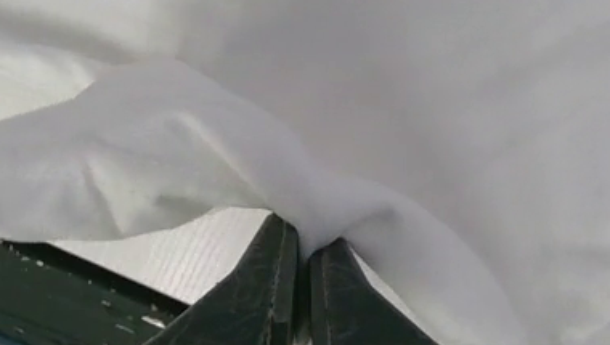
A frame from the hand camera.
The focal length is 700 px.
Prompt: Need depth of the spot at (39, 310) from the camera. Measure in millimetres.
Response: 330

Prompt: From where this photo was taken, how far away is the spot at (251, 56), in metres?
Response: 0.243

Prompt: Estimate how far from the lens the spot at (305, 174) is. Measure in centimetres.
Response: 13.9

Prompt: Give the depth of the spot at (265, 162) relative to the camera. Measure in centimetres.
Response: 14.4

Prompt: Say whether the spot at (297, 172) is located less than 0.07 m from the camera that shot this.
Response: no

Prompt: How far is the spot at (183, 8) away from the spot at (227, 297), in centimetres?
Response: 15.9

